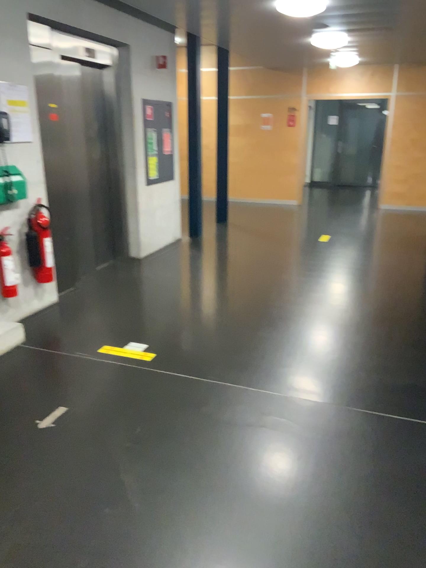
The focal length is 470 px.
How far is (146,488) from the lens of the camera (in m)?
2.03

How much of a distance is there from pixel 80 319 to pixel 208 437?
181 cm

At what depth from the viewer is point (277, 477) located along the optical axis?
6.88 ft

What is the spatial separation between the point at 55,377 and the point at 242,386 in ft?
3.79

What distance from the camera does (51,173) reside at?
4.20 metres

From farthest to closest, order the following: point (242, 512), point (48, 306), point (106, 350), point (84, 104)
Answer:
point (84, 104) > point (48, 306) > point (106, 350) > point (242, 512)

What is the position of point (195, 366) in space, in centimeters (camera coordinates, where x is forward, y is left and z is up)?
(309, 11, -58)

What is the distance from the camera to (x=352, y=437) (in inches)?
93.6

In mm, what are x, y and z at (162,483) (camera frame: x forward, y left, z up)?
(2061, 218, -897)

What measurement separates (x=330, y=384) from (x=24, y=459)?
68.4 inches

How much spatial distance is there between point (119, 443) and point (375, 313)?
2.50 metres

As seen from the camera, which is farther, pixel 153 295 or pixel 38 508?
pixel 153 295

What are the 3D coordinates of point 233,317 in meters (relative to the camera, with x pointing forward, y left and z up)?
(3.88, -0.17, -0.32)

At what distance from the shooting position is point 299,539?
1771 millimetres

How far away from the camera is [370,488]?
6.71ft

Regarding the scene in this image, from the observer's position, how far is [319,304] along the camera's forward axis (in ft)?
13.6

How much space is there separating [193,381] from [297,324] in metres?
1.17

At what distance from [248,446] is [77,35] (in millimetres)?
3679

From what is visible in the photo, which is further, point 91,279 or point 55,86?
point 91,279

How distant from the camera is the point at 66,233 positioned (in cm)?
452

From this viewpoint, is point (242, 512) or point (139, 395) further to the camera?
point (139, 395)

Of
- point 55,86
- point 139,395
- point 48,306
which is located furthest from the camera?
point 55,86

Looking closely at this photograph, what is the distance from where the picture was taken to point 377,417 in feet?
8.35
